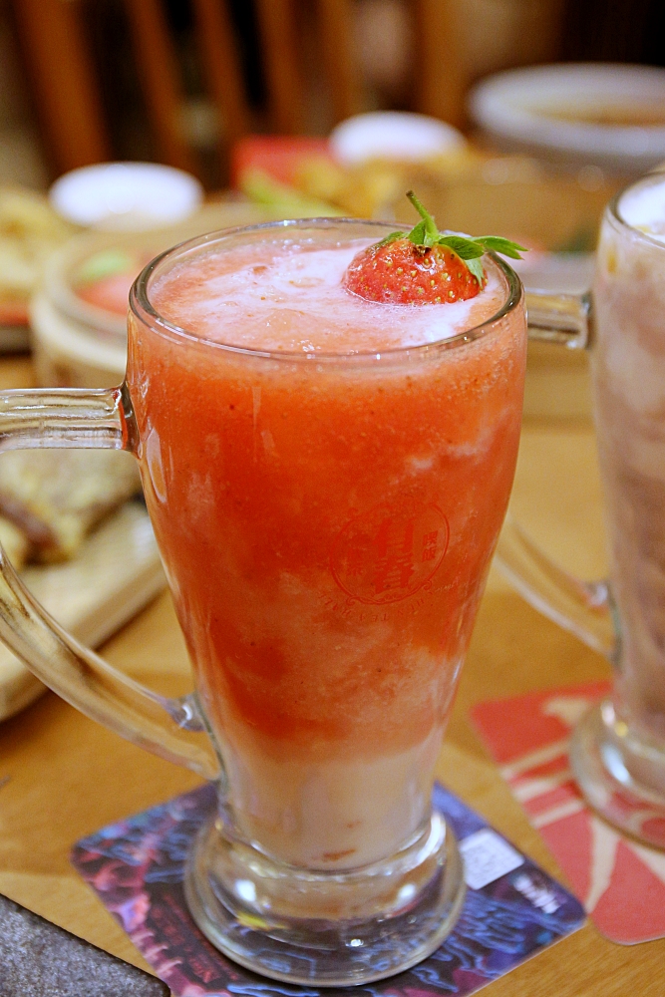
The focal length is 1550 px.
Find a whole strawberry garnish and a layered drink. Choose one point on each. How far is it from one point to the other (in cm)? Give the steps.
Whole strawberry garnish: pixel (424, 264), depth ≈ 33.2 cm
Layered drink: pixel (322, 521), depth ≈ 32.1 cm
Offset across the image ≈ 5.9 cm
Depth offset = 33.2 - 32.1 = 1.1 cm
Straight-line distance = sqrt(offset across the image^2 + depth offset^2) = sqrt(5.9^2 + 1.1^2) = 6.0 cm
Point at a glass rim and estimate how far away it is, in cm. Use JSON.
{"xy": [284, 355], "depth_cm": 31.0}
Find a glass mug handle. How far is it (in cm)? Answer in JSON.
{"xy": [516, 545], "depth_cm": 41.9}
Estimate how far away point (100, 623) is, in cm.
45.3
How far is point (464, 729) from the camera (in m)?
0.433
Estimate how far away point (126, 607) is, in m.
0.463
